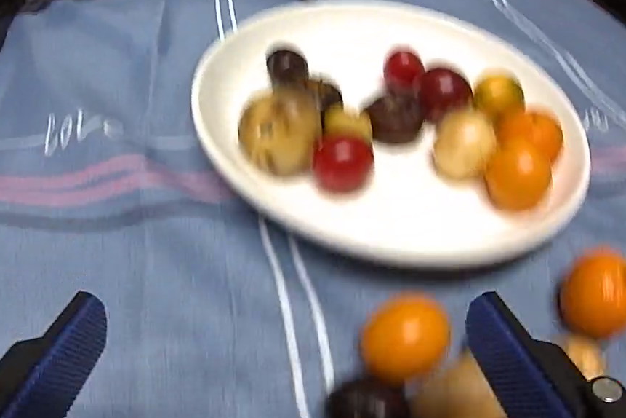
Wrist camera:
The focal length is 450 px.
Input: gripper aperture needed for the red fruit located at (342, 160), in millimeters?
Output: 31
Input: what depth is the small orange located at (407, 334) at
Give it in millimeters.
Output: 155
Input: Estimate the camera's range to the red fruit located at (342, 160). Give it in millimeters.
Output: 223
